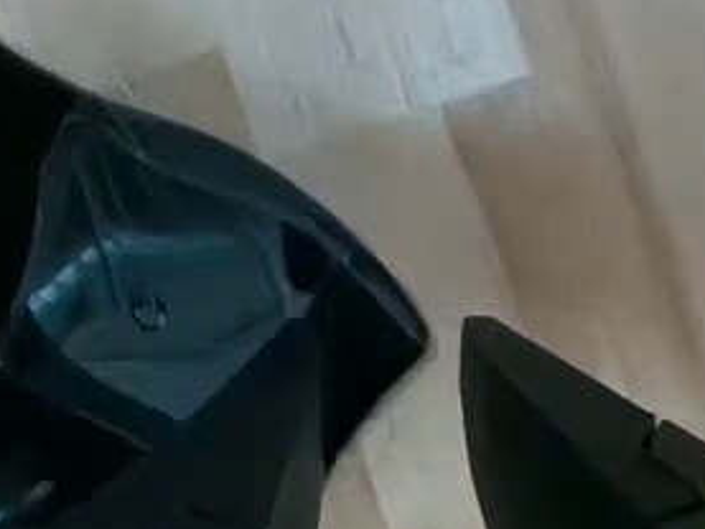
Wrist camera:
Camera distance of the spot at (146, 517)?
Maybe 5.9 centimeters.
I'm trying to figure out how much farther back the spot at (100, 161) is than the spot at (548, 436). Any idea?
5.1 centimeters farther.
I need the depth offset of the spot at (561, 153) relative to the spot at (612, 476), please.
5.1 centimeters behind.
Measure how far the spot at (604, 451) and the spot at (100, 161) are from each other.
Around 8.9 centimeters, point to point.
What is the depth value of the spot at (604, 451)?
Estimated at 7.1 centimeters.
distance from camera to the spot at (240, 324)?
I'd say 12.9 centimeters.
